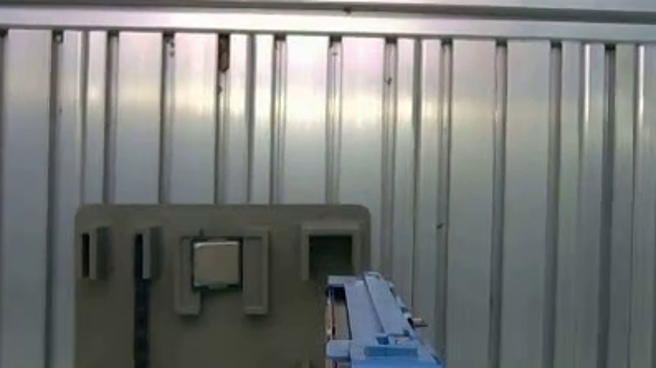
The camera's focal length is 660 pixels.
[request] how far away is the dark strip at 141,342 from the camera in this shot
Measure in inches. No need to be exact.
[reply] Roughly 18 in from the viewpoint.
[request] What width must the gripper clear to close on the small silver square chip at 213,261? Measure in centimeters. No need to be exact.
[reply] Something like 3 cm.
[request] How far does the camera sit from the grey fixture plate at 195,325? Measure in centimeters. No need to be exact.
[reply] The grey fixture plate at 195,325 sits about 46 cm away.
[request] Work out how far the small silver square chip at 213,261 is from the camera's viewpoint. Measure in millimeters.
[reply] It's 451 mm away.
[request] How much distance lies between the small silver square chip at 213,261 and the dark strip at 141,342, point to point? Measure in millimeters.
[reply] I'd say 76 mm.
